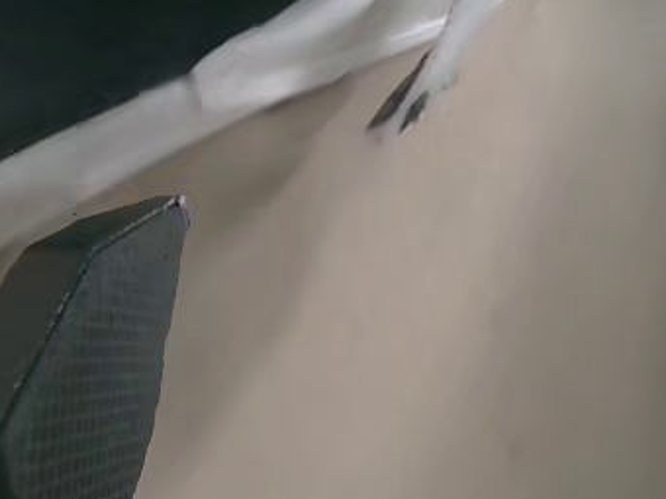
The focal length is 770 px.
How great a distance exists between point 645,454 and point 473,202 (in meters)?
0.063

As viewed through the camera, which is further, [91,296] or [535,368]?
[535,368]

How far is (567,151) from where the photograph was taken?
0.185 m

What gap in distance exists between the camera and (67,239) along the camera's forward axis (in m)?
0.081

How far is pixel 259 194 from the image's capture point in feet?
0.475

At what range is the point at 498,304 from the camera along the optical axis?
15.8 centimetres

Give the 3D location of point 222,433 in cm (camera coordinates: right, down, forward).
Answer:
(-1.7, 2.9, 12.6)

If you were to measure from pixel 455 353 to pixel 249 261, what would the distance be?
43 millimetres

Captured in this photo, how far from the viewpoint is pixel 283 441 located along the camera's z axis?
129 mm

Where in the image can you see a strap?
(478, 0)

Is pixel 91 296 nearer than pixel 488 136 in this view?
Yes

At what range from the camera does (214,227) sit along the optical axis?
0.138 meters

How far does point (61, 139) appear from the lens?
4.99 inches

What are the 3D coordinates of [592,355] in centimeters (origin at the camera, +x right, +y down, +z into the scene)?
(5.5, 2.2, 16.3)

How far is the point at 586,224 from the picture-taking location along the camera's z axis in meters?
0.178

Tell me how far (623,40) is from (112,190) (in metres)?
0.154

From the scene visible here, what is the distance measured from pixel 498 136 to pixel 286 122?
0.053 meters
